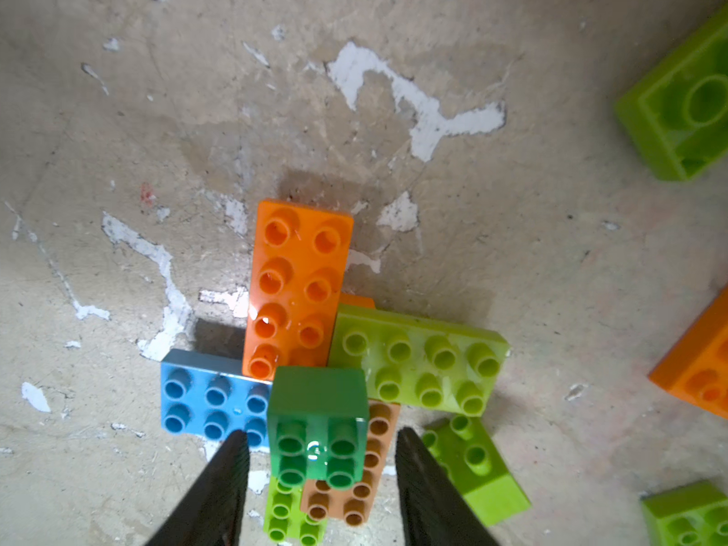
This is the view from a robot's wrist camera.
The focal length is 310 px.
Can you estimate how wide the dark green brick at (316,425) actually is?
=> 3.1 centimeters
When you look at this photo, can you tell me which of the two, the brown brick at (357,500) or the lime brick at (418,363), is positioned farther away from the camera that took it?
=> the brown brick
Based on this photo, what's the distance between the orange brick at (299,288) and the dark green brick at (316,425)?
=> 4.1 centimeters
What's the distance from my viewpoint to the orange brick at (299,288)?
=> 10.6 centimeters
Find the real distance, not the image one, between the lime brick at (418,363) and the blue brick at (211,396).
=> 8.1 centimeters
Seen from the camera, which is farther off, the dark green brick at (316,425) or the blue brick at (211,396)?
=> the blue brick
